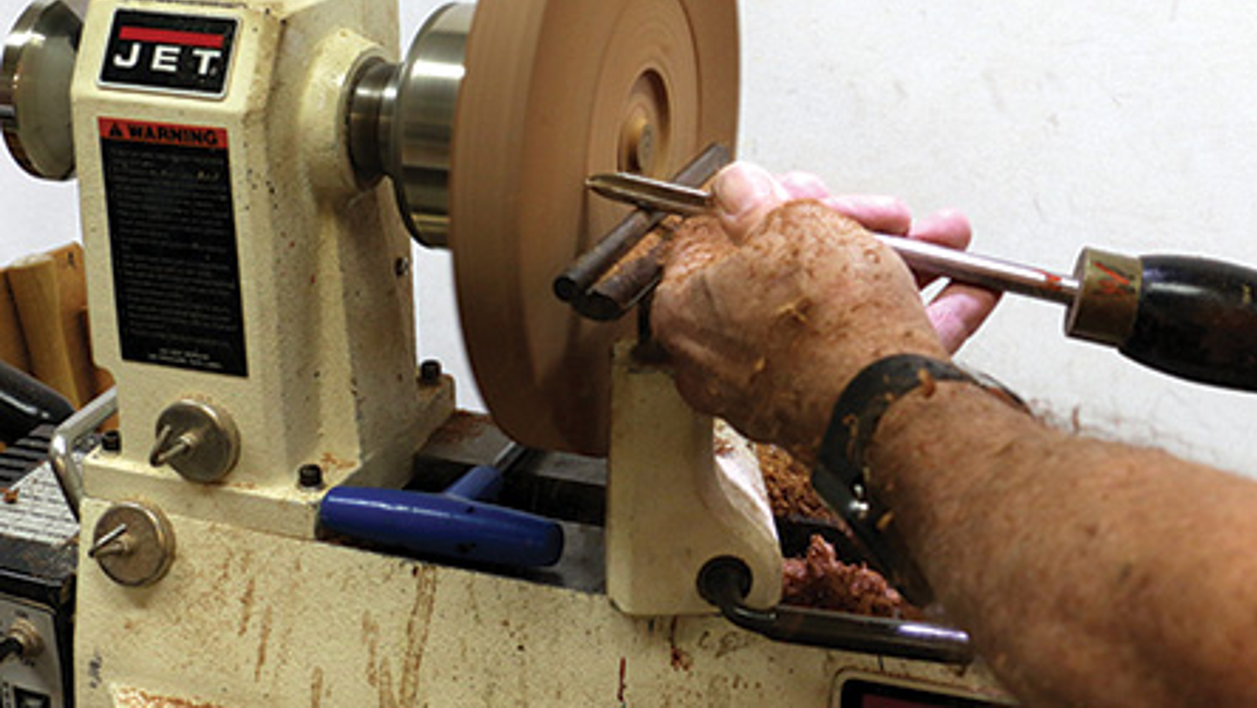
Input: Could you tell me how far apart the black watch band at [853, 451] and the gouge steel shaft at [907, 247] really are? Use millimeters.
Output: 109 millimeters
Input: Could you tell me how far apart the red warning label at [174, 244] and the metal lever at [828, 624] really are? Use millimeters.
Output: 277 millimeters
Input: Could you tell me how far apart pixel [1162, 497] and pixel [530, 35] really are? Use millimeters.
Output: 253 millimeters
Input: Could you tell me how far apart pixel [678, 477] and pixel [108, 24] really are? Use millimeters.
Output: 268 millimeters
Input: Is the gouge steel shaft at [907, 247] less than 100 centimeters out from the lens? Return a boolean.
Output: true
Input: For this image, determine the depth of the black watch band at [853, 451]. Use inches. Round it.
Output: 26 inches
